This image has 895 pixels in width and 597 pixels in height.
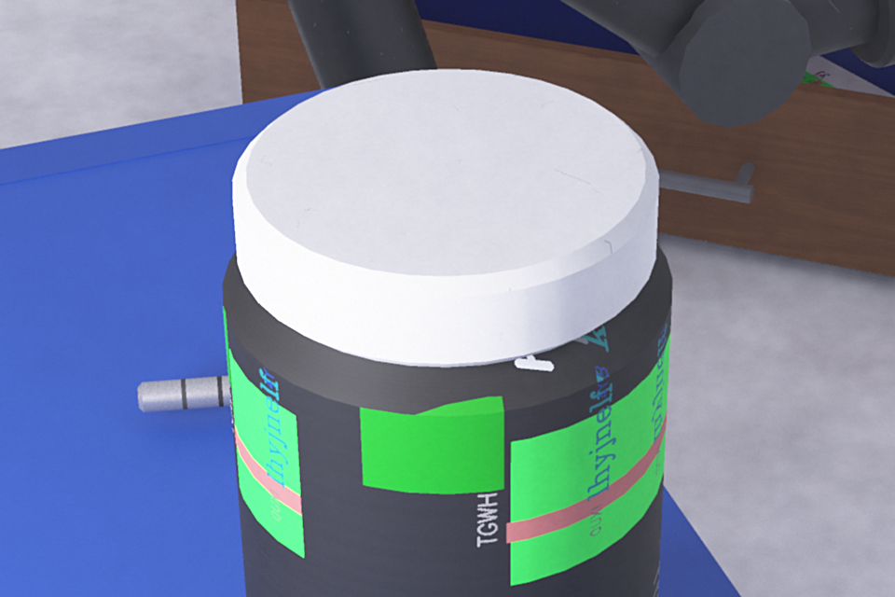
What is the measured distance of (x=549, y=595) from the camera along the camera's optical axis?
353 mm

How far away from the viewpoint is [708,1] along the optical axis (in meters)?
1.024

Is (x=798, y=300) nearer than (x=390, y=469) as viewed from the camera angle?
No

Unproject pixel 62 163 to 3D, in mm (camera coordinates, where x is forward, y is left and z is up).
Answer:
(589, 95, 33)

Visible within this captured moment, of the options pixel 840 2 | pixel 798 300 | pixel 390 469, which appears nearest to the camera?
pixel 390 469

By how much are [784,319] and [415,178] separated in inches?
44.76

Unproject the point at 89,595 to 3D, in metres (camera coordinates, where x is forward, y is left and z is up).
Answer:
(0.457, 0.068, -0.057)

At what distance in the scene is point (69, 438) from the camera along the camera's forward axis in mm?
497

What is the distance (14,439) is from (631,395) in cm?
19.3

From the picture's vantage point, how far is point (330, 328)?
330mm

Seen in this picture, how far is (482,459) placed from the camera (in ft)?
1.097

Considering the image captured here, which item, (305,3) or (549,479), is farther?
(305,3)

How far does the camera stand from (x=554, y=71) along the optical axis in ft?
4.876

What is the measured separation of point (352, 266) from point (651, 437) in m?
0.059

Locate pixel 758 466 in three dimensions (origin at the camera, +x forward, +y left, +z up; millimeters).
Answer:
(1341, -174, -94)

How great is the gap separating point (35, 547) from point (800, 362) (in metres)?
0.998

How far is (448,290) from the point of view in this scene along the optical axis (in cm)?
32.2

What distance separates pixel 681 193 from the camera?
1.501 meters

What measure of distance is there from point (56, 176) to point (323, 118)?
0.239 m

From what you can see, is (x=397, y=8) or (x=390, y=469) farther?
(x=397, y=8)

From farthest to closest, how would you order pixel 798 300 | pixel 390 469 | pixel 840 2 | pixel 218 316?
1. pixel 798 300
2. pixel 840 2
3. pixel 218 316
4. pixel 390 469

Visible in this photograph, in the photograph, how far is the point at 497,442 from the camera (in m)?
0.333

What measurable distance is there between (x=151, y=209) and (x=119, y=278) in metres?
0.030
